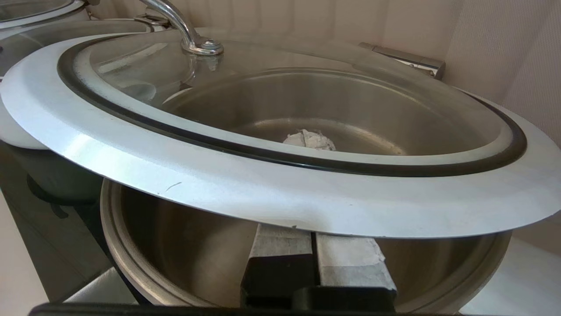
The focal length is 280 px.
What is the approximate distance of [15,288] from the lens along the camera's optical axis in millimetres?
267

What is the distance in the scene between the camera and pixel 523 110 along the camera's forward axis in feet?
0.943

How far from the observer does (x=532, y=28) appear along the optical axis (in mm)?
263

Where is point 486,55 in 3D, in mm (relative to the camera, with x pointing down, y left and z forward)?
(-109, -216, 293)

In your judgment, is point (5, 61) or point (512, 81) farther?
point (5, 61)

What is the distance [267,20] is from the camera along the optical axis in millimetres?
472

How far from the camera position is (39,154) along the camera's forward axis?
440 mm

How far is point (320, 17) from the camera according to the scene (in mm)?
403

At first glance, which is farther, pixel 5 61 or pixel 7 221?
pixel 5 61

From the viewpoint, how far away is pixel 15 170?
410 mm

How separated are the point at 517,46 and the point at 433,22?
85 millimetres

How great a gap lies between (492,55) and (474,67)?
0.019 meters

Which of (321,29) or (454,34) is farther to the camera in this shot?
(321,29)

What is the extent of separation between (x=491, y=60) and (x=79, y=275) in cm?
47.7

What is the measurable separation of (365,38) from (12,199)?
0.510m

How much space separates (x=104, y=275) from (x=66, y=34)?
0.500 meters

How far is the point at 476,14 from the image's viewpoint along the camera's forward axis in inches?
11.22

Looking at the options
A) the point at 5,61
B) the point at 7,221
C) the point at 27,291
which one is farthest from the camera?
the point at 5,61

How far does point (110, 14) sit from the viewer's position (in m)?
0.849

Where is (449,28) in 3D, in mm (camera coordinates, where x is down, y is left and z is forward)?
(-143, -184, 305)

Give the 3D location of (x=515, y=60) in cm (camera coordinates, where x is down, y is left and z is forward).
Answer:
(-9.9, -23.5, 27.9)

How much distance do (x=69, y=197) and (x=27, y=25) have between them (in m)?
0.547

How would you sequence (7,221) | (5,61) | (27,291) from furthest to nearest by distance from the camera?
(5,61), (7,221), (27,291)
